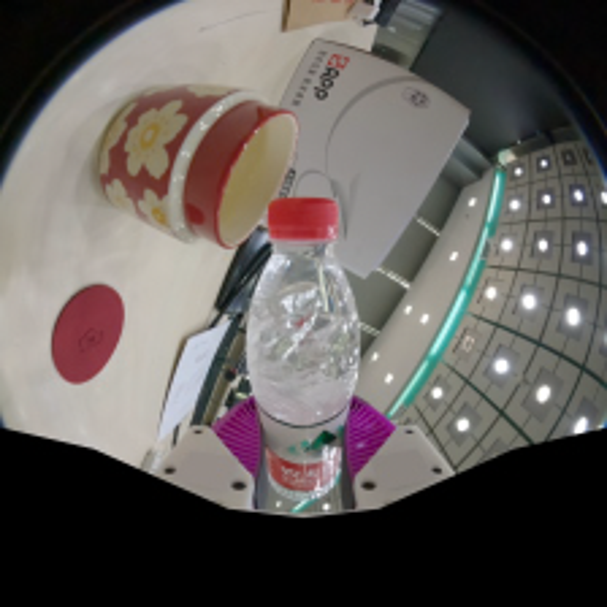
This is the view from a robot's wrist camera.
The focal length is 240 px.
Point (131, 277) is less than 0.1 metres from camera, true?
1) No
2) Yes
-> 1) No
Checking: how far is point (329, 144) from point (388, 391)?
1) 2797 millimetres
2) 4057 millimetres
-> 2) 4057 millimetres
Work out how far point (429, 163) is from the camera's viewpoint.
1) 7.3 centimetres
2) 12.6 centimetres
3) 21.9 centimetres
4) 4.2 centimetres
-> 3) 21.9 centimetres
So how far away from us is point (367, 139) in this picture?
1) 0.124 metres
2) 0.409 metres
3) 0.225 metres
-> 3) 0.225 metres
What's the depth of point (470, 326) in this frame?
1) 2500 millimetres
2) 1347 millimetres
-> 1) 2500 millimetres
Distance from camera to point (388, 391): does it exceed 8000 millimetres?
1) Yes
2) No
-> 2) No
